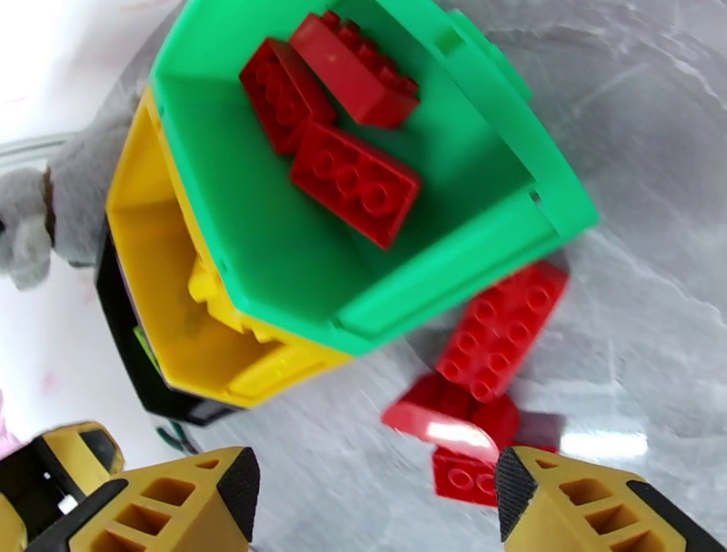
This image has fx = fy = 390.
- From the camera's point of view, is pixel 329,63 more than 0.1m away? (Y/N)
- Y
- Which of the green bin at 545,227 and pixel 148,50 is the camera farther from?
- Pixel 148,50
- Is the camera more than 0.35m away from pixel 466,144? (Y/N)
- N
- What distance is pixel 558,44 from the camera at? (Unit: m)
- 0.120m
